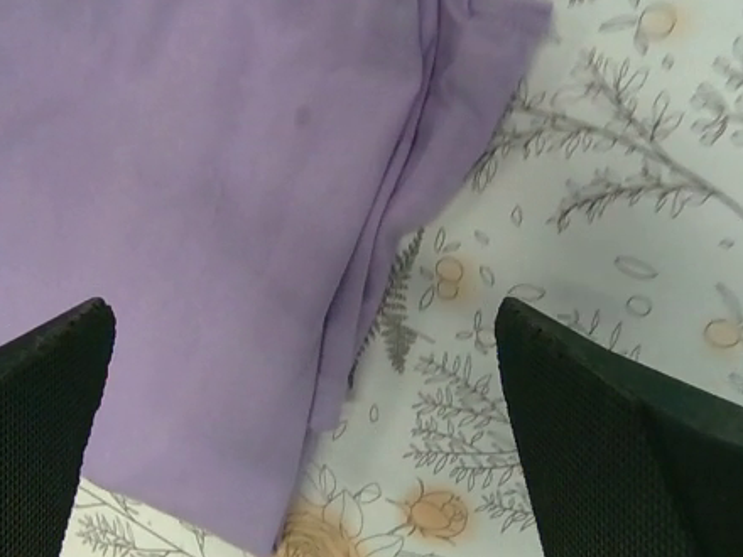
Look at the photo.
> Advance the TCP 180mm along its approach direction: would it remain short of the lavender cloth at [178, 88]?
No
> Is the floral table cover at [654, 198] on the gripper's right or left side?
Right
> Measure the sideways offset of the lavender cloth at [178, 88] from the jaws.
Left: 45mm
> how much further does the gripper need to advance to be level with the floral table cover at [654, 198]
Around 47mm
